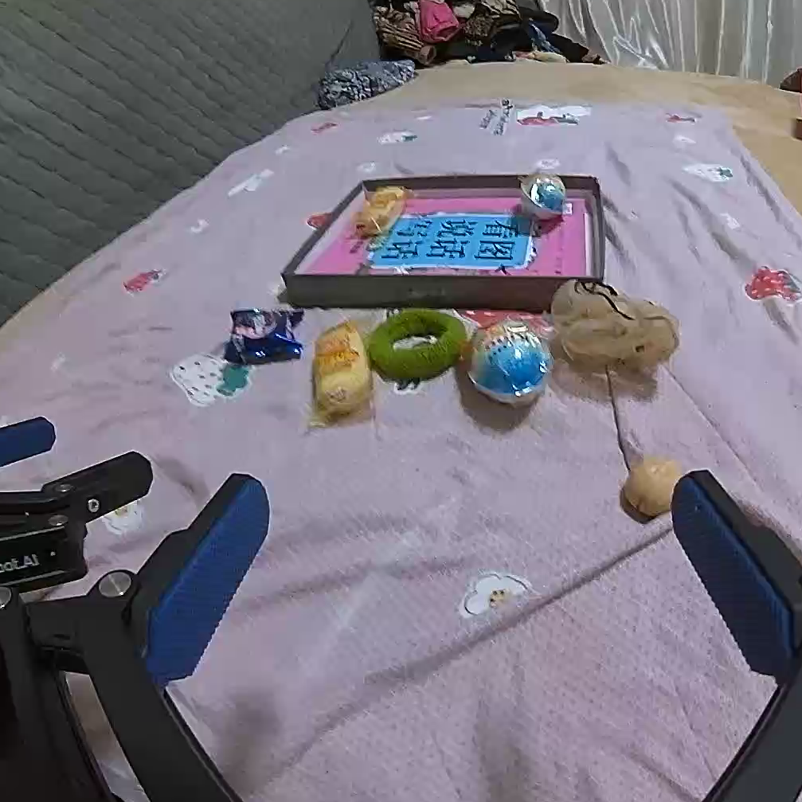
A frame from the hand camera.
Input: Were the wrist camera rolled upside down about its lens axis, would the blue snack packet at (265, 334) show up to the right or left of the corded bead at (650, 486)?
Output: right
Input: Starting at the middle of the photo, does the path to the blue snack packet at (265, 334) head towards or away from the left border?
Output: towards
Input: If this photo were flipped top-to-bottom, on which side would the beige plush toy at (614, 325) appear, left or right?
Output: right
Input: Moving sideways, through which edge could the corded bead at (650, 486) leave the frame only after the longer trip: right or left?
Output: left
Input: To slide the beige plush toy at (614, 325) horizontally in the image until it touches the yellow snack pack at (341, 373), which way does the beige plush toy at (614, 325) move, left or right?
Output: left
